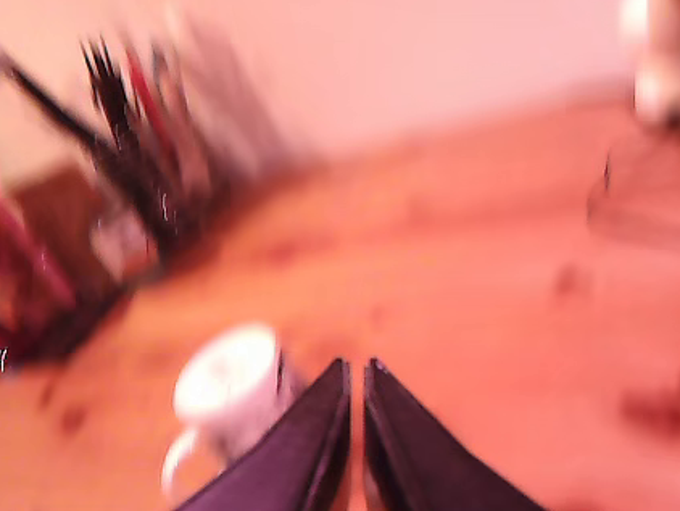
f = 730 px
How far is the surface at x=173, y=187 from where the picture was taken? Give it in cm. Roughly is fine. 89 cm.
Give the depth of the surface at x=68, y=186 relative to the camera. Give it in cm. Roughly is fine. 81 cm.
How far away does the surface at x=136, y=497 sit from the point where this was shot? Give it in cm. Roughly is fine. 54 cm.
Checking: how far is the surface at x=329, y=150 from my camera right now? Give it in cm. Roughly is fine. 92 cm.
